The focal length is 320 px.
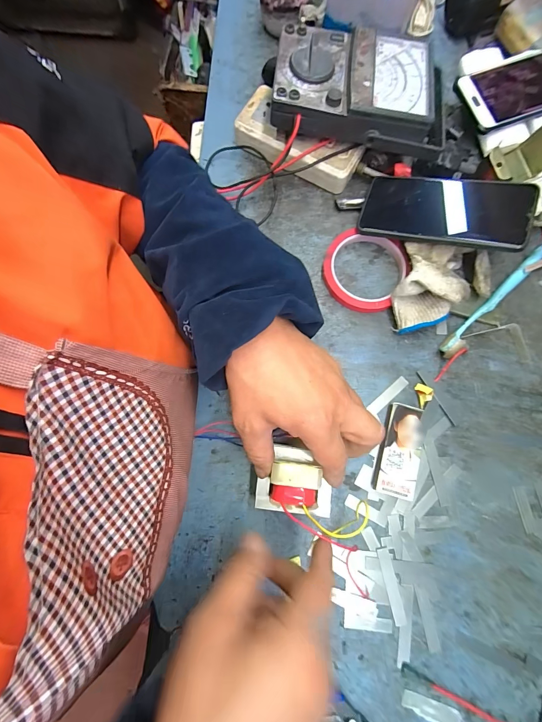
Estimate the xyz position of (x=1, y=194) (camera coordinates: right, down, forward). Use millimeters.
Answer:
(-124, -77, 148)

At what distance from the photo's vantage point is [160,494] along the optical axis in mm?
227

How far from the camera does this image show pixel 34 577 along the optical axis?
136mm

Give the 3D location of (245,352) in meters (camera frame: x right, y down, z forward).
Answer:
(-0.019, -0.006, 0.229)

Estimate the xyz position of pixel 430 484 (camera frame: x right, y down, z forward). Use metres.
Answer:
(0.162, 0.125, 0.320)

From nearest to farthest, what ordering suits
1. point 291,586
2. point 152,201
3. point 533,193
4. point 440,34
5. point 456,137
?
point 291,586 < point 152,201 < point 533,193 < point 456,137 < point 440,34

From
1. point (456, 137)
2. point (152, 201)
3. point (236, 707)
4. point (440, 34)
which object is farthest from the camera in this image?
point (440, 34)

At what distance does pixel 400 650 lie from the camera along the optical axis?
28.8cm

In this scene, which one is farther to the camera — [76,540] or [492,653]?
[492,653]

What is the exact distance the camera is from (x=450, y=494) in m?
0.319

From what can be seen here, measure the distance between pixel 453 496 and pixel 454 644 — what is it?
12.9 centimetres

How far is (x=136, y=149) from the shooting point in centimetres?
26.2

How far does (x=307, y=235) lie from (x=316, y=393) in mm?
232

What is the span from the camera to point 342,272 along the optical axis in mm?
370

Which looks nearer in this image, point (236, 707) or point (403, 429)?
point (236, 707)

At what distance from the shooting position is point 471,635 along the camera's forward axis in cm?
29.2

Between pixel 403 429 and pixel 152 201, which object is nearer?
pixel 152 201

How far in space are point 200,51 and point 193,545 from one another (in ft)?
2.523

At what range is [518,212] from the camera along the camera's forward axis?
1.011 feet

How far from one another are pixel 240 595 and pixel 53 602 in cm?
10.3

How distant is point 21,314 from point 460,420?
376 mm

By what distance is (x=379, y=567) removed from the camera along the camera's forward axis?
303 millimetres

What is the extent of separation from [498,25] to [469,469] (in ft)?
1.837
